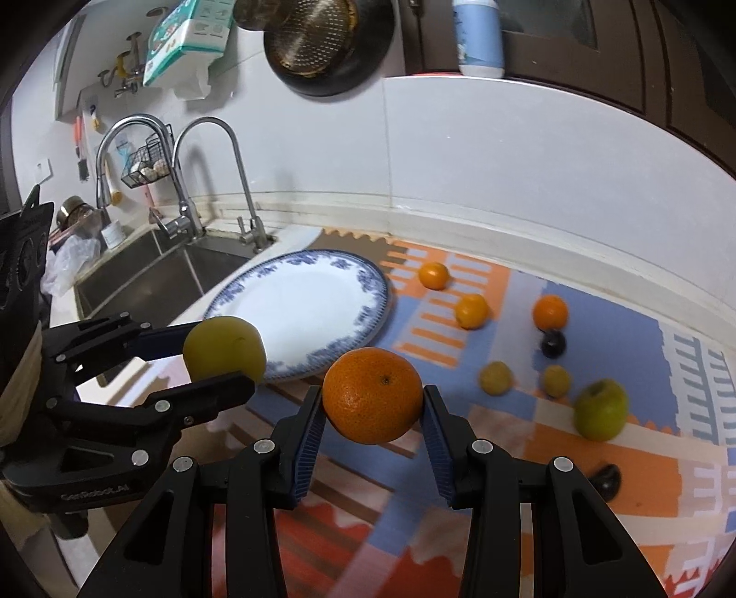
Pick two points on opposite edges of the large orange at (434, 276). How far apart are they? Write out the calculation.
True span ~ 3.5 cm
Edges: (418, 276), (449, 276)
Apparent span = 449 - 418 = 31 px
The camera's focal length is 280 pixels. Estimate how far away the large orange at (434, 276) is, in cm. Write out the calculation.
Depth = focal length * true span / apparent span = 280 * 3.5 / 31 = 31.6 cm
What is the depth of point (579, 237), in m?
0.288
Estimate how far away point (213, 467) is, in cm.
6.8
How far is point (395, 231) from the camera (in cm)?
41.8
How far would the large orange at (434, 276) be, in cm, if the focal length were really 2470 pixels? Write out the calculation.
Depth = focal length * true span / apparent span = 2470 * 3.5 / 31 = 278.9 cm
